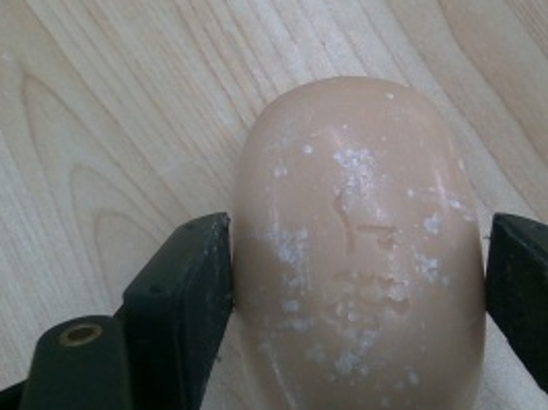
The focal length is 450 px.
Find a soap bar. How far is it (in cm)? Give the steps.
Pixel: (357, 258)
Opposite edges: (235, 275), (480, 267)
Span in the image = sqrt((480 - 235)^2 + (275 - 267)^2) = 245 px
Physical span ≈ 4.7 cm
Depth = focal length * physical span / span in the image = 450 * 4.7 / 245 = 8.6 cm
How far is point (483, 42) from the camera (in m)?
0.13
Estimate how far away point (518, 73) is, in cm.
12.8
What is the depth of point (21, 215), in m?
0.12
